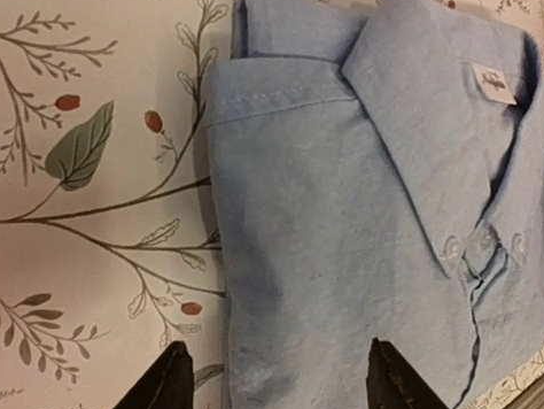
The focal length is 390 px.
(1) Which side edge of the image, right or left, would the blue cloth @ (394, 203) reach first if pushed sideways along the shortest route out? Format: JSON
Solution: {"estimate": "right"}
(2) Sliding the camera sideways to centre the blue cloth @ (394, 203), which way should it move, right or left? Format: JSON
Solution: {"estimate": "right"}
